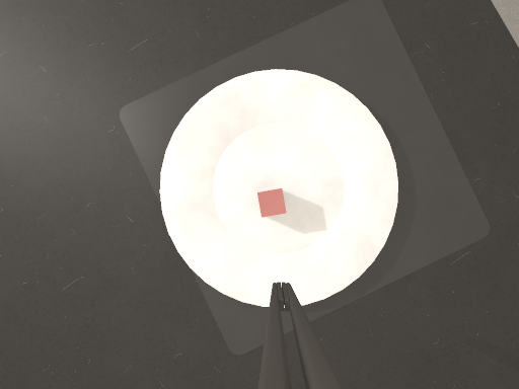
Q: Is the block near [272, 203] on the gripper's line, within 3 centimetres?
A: Nope
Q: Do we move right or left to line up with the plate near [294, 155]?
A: Right
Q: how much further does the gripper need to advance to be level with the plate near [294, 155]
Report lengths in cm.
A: 10.4 centimetres
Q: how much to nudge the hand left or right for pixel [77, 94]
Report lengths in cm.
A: 22.8 centimetres left
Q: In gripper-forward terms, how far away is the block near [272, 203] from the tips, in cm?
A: 7.6 centimetres
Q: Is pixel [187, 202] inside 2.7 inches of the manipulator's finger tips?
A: Nope
